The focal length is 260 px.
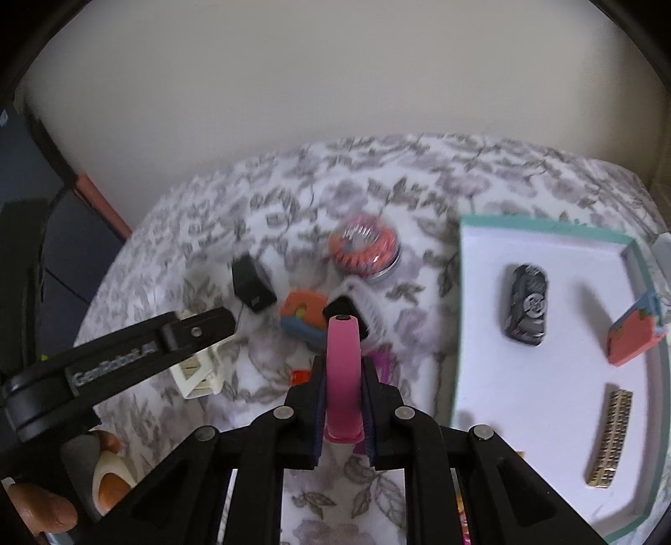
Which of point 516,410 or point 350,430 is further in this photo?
point 516,410

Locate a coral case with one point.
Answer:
(633, 340)

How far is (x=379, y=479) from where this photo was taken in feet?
0.507

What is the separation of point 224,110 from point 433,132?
1.502 feet

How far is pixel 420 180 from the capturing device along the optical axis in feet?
0.988

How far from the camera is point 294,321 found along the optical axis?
228 millimetres

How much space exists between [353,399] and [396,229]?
0.210 m

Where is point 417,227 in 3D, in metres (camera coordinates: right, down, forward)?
(0.084, -0.074, 0.264)

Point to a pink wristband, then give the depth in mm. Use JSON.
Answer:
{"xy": [343, 369], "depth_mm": 107}

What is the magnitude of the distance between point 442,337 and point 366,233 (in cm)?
12.2

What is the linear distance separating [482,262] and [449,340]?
0.085 meters

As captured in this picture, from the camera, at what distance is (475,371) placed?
0.172m

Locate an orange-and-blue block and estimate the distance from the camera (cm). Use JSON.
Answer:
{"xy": [302, 318], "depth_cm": 22.6}

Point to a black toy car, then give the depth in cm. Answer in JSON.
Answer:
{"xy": [526, 310], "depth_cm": 15.4}

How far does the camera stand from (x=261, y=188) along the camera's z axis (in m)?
0.417

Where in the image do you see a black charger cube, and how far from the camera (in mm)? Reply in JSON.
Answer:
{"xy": [251, 288], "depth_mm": 244}

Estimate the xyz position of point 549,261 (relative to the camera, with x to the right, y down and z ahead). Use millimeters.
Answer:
(205, -34, 191)

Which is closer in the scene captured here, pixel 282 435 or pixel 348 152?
pixel 282 435

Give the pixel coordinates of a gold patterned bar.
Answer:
[611,435]

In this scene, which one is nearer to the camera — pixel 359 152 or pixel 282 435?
pixel 282 435

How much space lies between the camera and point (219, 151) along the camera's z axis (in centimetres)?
54.9

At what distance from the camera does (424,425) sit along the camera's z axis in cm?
7.0

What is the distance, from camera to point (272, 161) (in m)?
0.469
